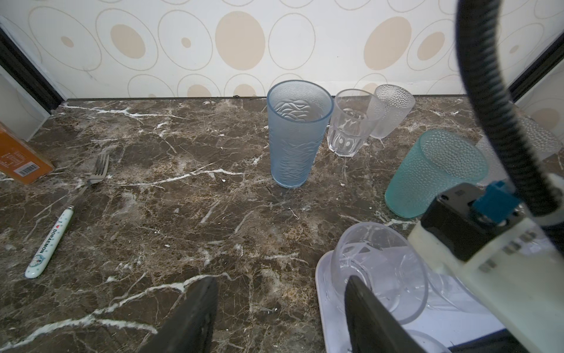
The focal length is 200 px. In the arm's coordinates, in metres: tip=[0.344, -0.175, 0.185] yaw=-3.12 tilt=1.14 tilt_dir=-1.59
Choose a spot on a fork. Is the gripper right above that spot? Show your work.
Fork: pixel (98, 173)
Spot straight below the gripper: (266, 322)
Error right in the image ≈ -0.287 m
Error up in the image ≈ 0.194 m
Image right, in the arm's axes = (cos(yaw), sin(yaw)) = (cos(-3.12), sin(-3.12)) = (-1.000, -0.022)
Image up, in the arm's axes = (-sin(yaw), cos(yaw)) = (0.022, -1.000)
Move = error right * image right + error up * image up = -0.287 * (-1.000, -0.022) + 0.194 * (0.022, -1.000) = (0.291, -0.188) m
Target = tip + move = (0.344, -0.175) + (0.291, -0.188) = (0.635, -0.363) m
Length of the move = sqrt(0.291^2 + (-0.188)^2) = 0.346 m
Lined up (within 0.02 m)? 0.346 >= 0.02, so no
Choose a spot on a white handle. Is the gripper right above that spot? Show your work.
White handle: pixel (50, 249)
Spot straight below the gripper: (266, 322)
Error right in the image ≈ -0.280 m
Error up in the image ≈ 0.074 m
Image right, in the arm's axes = (cos(yaw), sin(yaw)) = (cos(-3.12), sin(-3.12)) = (-1.000, -0.022)
Image up, in the arm's axes = (-sin(yaw), cos(yaw)) = (0.022, -1.000)
Move = error right * image right + error up * image up = -0.280 * (-1.000, -0.022) + 0.074 * (0.022, -1.000) = (0.282, -0.068) m
Target = tip + move = (0.344, -0.175) + (0.282, -0.068) = (0.626, -0.243) m
Length of the move = sqrt(0.282^2 + (-0.068)^2) = 0.290 m
Lined up (within 0.02 m)? 0.290 >= 0.02, so no
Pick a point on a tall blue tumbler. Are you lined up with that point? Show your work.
Tall blue tumbler: pixel (298, 101)
Spot straight below the gripper: (266, 322)
Error right in the image ≈ 0.035 m
Error up in the image ≈ 0.233 m
Image right, in the arm's axes = (cos(yaw), sin(yaw)) = (cos(-3.12), sin(-3.12)) = (-1.000, -0.022)
Image up, in the arm's axes = (-sin(yaw), cos(yaw)) = (0.022, -1.000)
Move = error right * image right + error up * image up = 0.035 * (-1.000, -0.022) + 0.233 * (0.022, -1.000) = (-0.030, -0.234) m
Target = tip + move = (0.344, -0.175) + (-0.030, -0.234) = (0.314, -0.409) m
Length of the move = sqrt((-0.030)^2 + (-0.234)^2) = 0.236 m
Lined up (within 0.02 m)? 0.236 >= 0.02, so no
